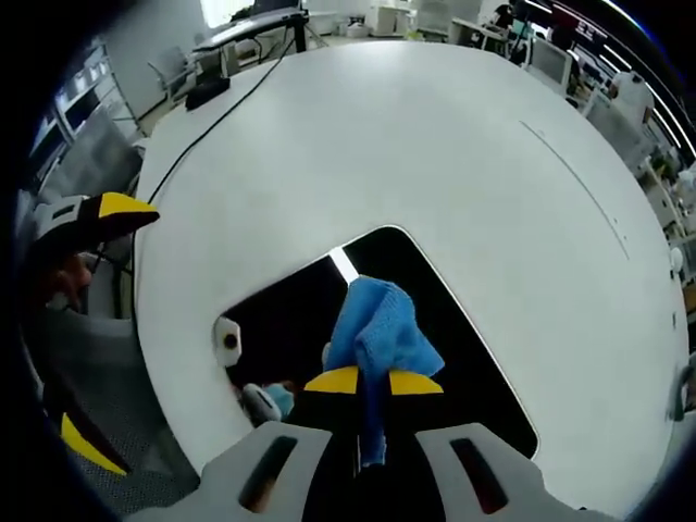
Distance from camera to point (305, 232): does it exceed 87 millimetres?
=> Yes.
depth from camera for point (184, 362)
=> ~126 millimetres.
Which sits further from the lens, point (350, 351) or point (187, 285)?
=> Point (187, 285).
